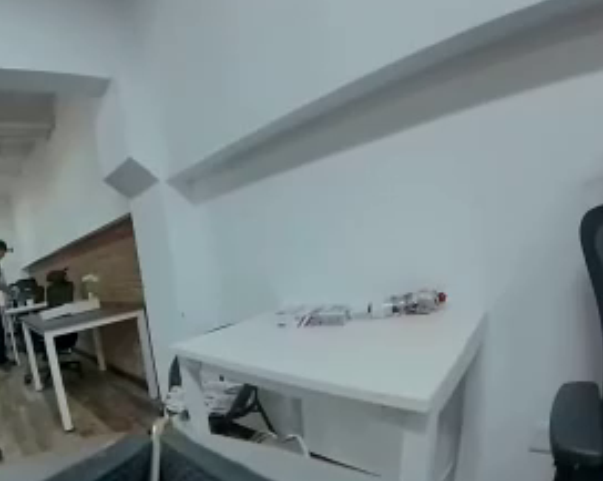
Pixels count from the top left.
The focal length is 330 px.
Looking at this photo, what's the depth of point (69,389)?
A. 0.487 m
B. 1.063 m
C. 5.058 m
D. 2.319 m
D
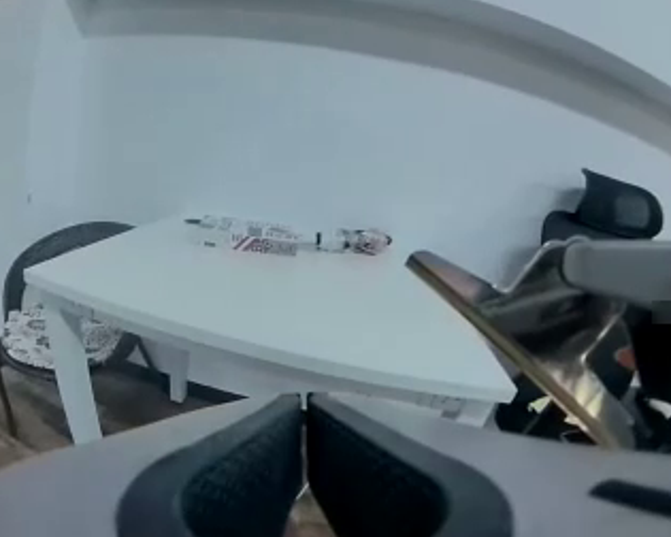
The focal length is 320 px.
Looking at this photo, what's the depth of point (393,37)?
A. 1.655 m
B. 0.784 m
B
